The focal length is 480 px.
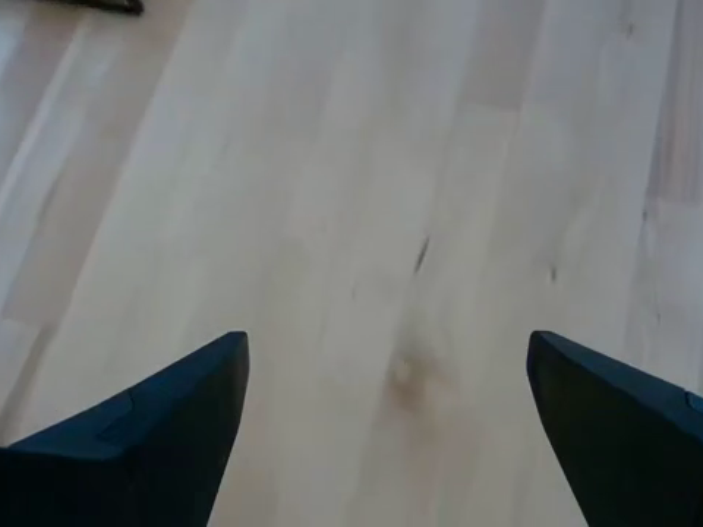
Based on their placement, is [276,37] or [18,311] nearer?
[18,311]

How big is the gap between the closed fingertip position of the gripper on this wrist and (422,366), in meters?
0.211

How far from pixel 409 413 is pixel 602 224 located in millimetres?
183

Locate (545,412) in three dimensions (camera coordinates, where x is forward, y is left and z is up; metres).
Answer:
(0.096, -0.039, -0.030)

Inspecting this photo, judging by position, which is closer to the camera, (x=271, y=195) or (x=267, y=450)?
(x=267, y=450)

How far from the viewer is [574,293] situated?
0.316m

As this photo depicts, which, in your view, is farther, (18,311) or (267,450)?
(18,311)

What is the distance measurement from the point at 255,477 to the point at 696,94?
405 millimetres

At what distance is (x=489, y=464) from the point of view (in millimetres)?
295

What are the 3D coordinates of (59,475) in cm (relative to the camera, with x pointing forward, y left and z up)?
(4.7, 3.0, -2.1)

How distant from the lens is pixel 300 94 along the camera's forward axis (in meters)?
0.366

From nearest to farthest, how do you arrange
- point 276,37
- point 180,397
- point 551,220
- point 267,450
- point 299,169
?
point 180,397 → point 267,450 → point 551,220 → point 299,169 → point 276,37

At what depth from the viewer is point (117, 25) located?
15.53 inches

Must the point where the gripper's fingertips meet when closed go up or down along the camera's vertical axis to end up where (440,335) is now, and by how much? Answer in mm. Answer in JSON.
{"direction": "down", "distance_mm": 28}

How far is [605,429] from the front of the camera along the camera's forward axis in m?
0.079

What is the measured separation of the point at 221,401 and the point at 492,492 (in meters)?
0.259

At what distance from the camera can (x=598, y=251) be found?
321 mm

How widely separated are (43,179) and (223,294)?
0.179m

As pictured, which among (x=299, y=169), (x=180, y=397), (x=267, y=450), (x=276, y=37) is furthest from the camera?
(x=276, y=37)

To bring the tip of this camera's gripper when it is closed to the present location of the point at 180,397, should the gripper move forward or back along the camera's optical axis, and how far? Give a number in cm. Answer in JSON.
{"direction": "back", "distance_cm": 3.7}

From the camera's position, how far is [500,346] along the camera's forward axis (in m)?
0.311

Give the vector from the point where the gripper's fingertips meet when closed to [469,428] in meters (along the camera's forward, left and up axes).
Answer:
(0.191, -0.067, -0.084)

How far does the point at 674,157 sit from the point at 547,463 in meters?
0.227

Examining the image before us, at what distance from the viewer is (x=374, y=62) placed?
368 millimetres

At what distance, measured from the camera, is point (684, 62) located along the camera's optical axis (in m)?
0.349

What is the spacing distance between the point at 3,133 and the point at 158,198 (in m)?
0.152

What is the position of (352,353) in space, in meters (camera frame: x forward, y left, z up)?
(0.317, 0.000, -0.060)
